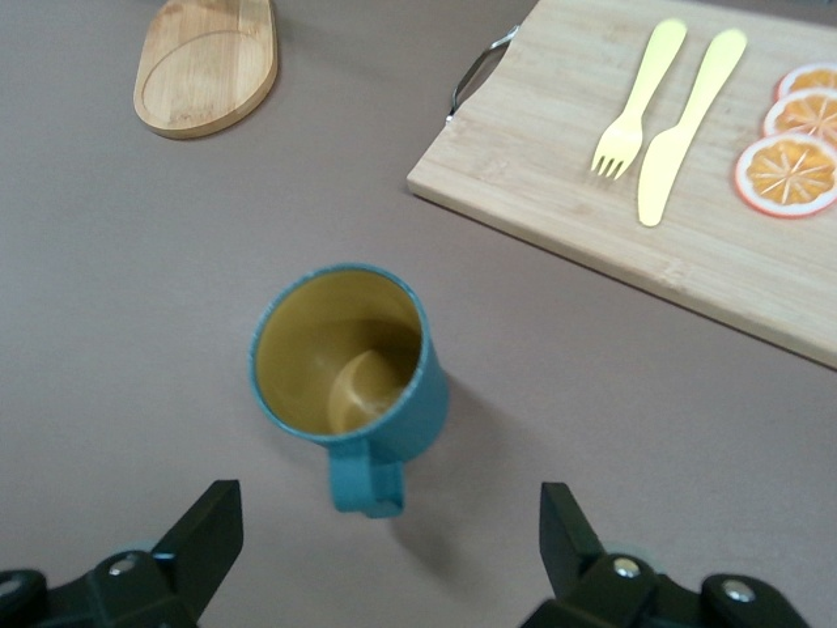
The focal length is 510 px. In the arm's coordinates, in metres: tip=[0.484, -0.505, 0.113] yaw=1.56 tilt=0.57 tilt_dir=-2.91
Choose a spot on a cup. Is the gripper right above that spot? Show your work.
Cup: pixel (347, 376)
Going straight down, the gripper lands at: (440, 534)
Gap right in the image ~ -0.054 m
Gap up in the image ~ 0.092 m
Image right, in the arm's axes = (cos(yaw), sin(yaw)) = (cos(1.56), sin(1.56)) = (0.011, 1.000)
Image up, in the arm's axes = (-sin(yaw), cos(yaw)) = (-1.000, 0.011)
Move = gap right * image right + gap up * image up = -0.054 * (0.011, 1.000) + 0.092 * (-1.000, 0.011) = (-0.093, -0.053) m
Target = tip + move = (0.484, -0.505) + (-0.093, -0.053) = (0.391, -0.558) m
Length of the move = sqrt((-0.093)**2 + (-0.053)**2) = 0.107 m
Lined up (within 0.02 m)? 0.107 >= 0.02, so no
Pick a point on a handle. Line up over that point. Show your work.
Handle: pixel (670, 33)
Going straight down, the gripper lands at: (440, 534)
Gap right in the image ~ 0.184 m
Gap up in the image ~ 0.329 m
Image right, in the arm's axes = (cos(yaw), sin(yaw)) = (cos(1.56), sin(1.56)) = (0.011, 1.000)
Image up, in the arm's axes = (-sin(yaw), cos(yaw)) = (-1.000, 0.011)
Move = gap right * image right + gap up * image up = 0.184 * (0.011, 1.000) + 0.329 * (-1.000, 0.011) = (-0.327, 0.188) m
Target = tip + move = (0.484, -0.505) + (-0.327, 0.188) = (0.157, -0.317) m
Length of the move = sqrt((-0.327)**2 + 0.188**2) = 0.377 m
Lined up before moving (within 0.02 m)? 0.377 >= 0.02, so no
